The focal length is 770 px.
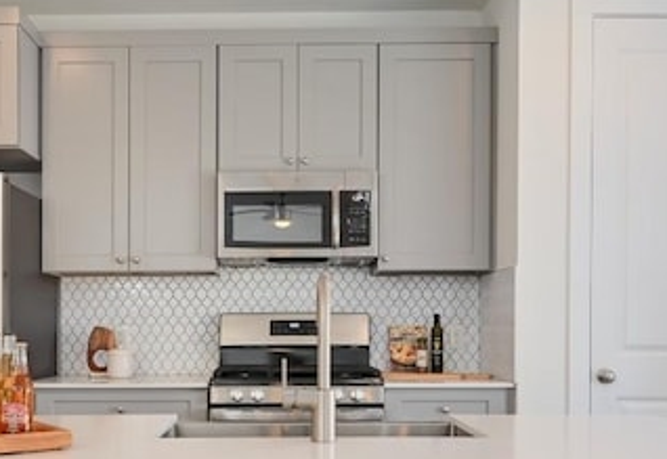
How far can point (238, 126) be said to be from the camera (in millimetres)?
3608

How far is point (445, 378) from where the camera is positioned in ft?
11.4

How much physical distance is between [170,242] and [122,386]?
716 millimetres

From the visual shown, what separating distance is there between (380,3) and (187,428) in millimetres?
2505

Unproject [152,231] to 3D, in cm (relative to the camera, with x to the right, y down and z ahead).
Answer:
(-85, 1, 354)

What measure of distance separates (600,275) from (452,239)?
653 millimetres

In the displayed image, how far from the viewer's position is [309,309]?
3865 mm

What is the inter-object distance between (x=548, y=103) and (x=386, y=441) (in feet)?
6.97

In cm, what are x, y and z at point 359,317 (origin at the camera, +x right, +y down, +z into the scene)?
(12, 44, 382)

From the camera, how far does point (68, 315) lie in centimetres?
379

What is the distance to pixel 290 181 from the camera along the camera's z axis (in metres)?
3.54

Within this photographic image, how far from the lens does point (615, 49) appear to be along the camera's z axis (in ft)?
11.3

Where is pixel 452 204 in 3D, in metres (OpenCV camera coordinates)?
(0.53, -0.11, 3.64)

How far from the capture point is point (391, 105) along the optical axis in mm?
3662

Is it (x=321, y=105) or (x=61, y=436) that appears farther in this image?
(x=321, y=105)

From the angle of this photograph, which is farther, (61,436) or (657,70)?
(657,70)

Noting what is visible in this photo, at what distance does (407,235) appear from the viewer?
11.8 ft

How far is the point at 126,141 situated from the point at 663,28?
92.8 inches

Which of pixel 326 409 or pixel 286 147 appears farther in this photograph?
pixel 286 147

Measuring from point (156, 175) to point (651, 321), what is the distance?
7.38 ft

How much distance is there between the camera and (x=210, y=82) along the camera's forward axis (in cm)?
362
